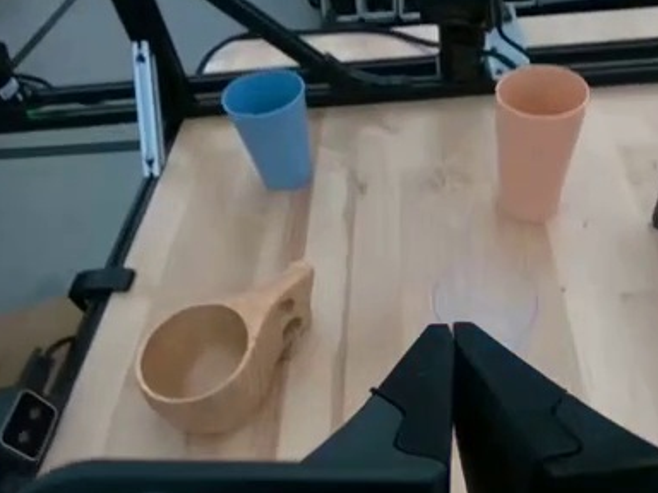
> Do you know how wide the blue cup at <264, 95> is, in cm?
About 6.6 cm
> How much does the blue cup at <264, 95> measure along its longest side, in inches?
About 4.7 in
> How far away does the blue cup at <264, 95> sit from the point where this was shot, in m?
About 0.565 m
